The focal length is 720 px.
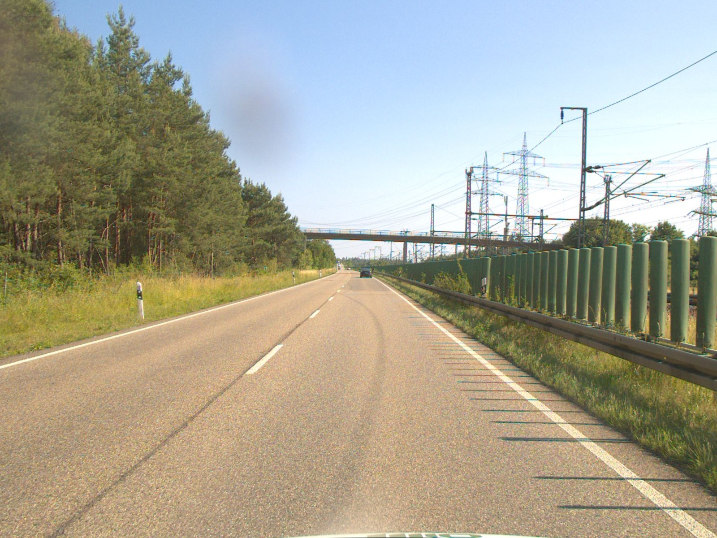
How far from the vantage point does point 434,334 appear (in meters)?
17.3

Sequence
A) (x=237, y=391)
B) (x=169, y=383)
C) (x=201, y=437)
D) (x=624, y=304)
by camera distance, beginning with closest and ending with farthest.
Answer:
(x=201, y=437)
(x=237, y=391)
(x=169, y=383)
(x=624, y=304)

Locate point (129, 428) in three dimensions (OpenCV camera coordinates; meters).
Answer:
(-2.19, 1.45, 7.03)

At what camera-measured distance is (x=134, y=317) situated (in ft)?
68.0

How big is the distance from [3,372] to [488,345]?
8805mm

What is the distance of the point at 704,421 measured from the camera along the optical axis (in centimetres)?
678

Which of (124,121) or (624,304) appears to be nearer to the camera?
(624,304)

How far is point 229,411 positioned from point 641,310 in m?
5.79

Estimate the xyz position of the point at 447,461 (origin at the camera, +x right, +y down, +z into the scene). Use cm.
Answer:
(73, 150, 589)

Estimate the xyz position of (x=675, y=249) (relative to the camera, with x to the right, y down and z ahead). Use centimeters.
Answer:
(388, -22, 870)

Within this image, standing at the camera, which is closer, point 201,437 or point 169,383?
point 201,437

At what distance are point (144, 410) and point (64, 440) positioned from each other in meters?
1.40

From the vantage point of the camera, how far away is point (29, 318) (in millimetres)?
17789

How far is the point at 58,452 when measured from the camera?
6.15 metres

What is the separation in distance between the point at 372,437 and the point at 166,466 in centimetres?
188

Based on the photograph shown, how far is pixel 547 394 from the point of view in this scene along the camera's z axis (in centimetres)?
899

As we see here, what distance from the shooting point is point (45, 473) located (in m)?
5.51

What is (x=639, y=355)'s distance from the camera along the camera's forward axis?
907 cm

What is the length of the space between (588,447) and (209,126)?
42443 millimetres

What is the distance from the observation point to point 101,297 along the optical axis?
78.8 feet

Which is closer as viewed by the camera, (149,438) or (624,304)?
(149,438)

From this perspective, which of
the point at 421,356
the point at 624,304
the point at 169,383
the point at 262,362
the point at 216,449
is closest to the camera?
the point at 216,449

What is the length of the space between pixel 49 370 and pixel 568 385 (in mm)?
7424
